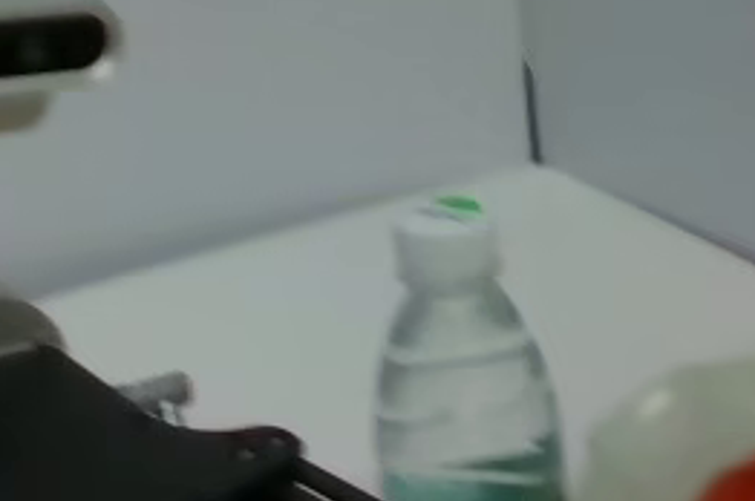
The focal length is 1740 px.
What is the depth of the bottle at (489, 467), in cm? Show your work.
Actual size: about 5.6 cm
Edges: (381, 478), (559, 461)
Size in the image = sqrt((559 - 381)^2 + (478 - 461)^2) = 179 px
Depth = focal length * actual size / size in the image = 1740 * 5.6 / 179 = 54.4 cm
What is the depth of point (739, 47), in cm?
87.8
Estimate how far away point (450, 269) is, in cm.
52.9
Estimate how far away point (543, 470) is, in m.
0.54
